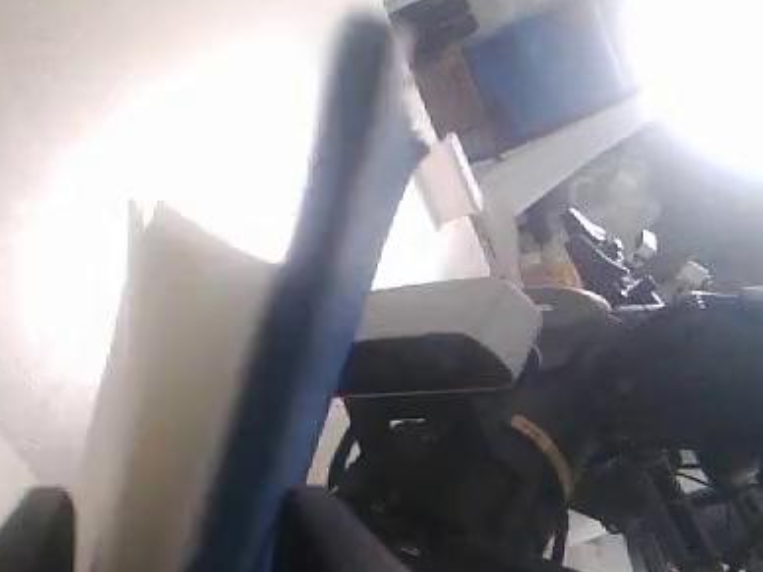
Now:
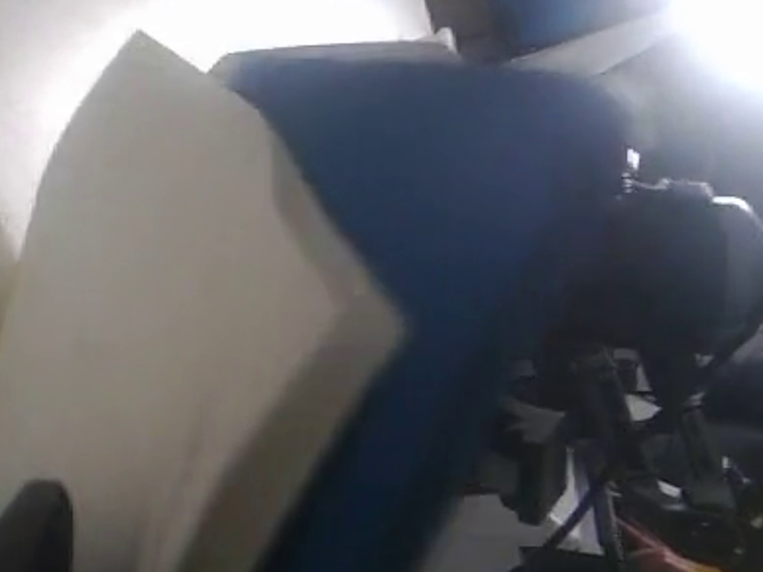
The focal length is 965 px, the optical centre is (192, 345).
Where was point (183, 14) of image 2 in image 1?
[236, 177]
